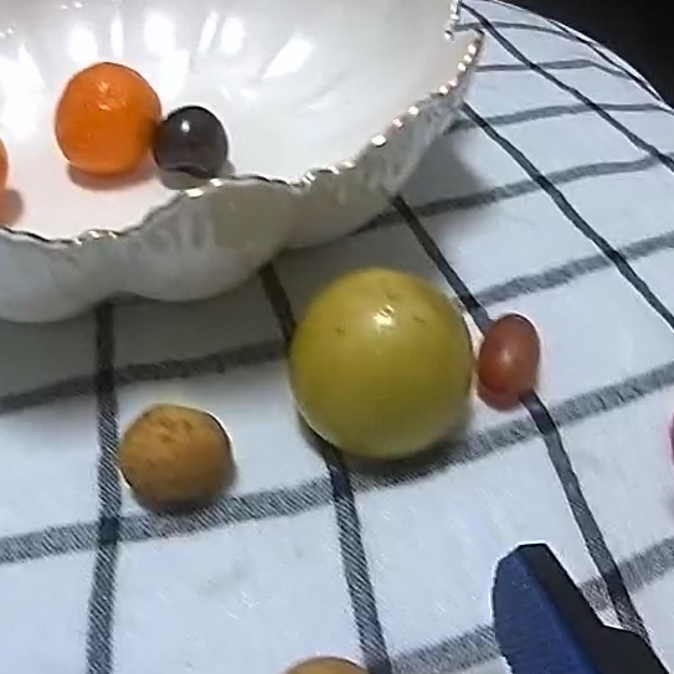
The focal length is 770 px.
Relative to the yellow-green fruit at pixel [381, 363], does the dark grape at pixel [189, 142] belong to the background or the foreground of the shot? Answer: the background
Dragging the mouse pointer from the dark grape at pixel [189, 142] to the yellow-green fruit at pixel [381, 363] in this image, which way would it move, right or left? Answer: right
To approach the dark grape at pixel [189, 142] from the side facing the yellow-green fruit at pixel [381, 363], do I come in from the left or right, in the camera view? Answer: right
If objects in the photo were listed from top to bottom, which of the yellow-green fruit at pixel [381, 363] or the dark grape at pixel [189, 142] would come later? Answer: the yellow-green fruit
